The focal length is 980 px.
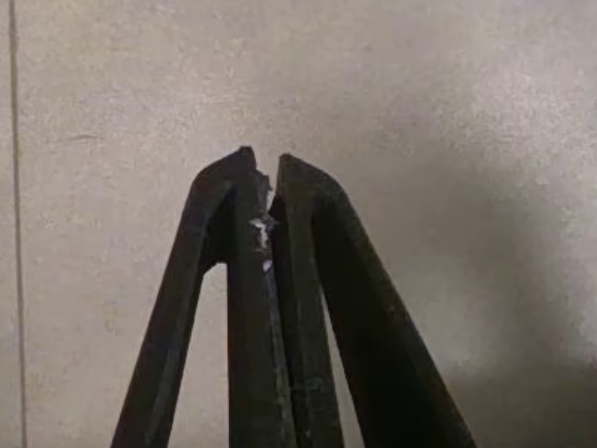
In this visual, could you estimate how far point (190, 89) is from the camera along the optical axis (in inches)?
27.95

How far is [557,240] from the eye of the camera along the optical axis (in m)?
0.74

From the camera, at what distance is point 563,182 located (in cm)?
73.5

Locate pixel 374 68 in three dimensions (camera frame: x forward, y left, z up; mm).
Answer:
(720, -53, 114)

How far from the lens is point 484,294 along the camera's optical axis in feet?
2.41

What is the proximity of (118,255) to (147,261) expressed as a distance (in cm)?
2.1

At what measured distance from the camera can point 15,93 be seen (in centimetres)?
69.8

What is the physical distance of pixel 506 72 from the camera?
72.7 cm

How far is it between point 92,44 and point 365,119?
8.14 inches

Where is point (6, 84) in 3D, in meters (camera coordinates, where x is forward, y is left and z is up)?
(0.697, 0.214, 0.103)

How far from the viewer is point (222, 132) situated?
715 millimetres

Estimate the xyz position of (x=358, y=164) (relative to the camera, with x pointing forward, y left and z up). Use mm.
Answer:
(724, -42, 45)

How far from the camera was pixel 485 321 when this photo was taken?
0.74 m

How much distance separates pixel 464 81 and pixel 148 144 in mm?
233

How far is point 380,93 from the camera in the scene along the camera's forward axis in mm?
721
